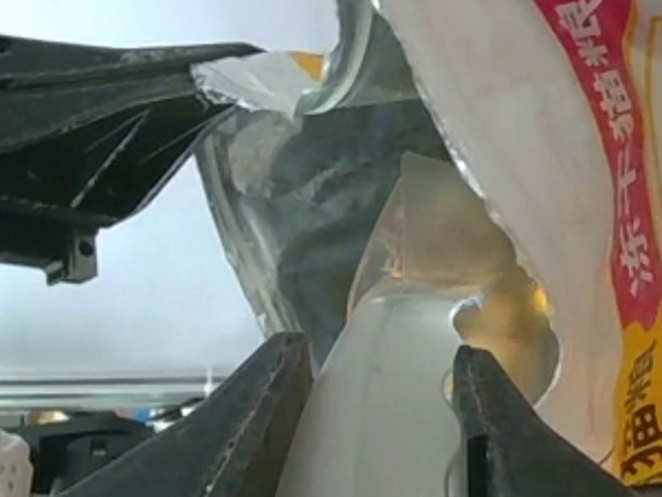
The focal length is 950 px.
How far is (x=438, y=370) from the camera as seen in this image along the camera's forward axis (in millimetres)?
133

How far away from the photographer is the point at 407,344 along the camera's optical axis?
141mm

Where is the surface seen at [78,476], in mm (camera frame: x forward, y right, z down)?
(579, -149, 136)

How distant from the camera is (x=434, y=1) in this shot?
0.18 metres

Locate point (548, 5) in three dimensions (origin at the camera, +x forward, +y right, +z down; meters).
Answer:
(0.193, 0.046, -0.051)

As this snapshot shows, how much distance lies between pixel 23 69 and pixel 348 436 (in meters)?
0.21

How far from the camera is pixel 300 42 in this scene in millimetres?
735

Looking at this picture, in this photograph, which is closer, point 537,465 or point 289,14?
point 537,465

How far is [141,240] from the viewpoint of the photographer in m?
0.87

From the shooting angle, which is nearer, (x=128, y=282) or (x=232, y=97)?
(x=232, y=97)

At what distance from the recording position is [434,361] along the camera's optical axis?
0.447 feet

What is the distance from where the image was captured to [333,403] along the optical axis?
12.7cm

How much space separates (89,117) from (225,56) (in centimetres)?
4.5

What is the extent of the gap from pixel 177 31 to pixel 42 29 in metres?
0.10

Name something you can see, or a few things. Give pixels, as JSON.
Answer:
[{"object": "clear scoop", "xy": [377, 445]}]

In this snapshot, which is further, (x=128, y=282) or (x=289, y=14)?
(x=128, y=282)

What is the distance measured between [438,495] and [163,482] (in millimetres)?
33

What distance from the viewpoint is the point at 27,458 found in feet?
1.89
